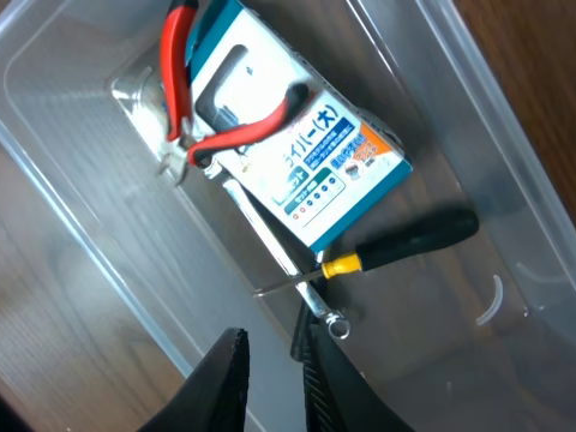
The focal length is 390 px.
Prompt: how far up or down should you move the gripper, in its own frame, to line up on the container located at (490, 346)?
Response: Down: 131 mm.

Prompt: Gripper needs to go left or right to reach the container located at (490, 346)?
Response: Right.

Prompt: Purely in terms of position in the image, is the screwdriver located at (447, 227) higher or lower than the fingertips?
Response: Higher.

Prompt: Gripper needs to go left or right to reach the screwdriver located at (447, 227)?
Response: Right.

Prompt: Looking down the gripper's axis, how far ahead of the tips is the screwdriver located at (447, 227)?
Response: 148 mm.

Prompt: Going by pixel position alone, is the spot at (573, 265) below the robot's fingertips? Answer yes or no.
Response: No.

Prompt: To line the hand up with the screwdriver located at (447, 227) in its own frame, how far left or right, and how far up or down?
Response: Right: 111 mm, then down: 38 mm.

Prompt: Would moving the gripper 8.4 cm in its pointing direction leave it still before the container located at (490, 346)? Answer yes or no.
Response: Yes.

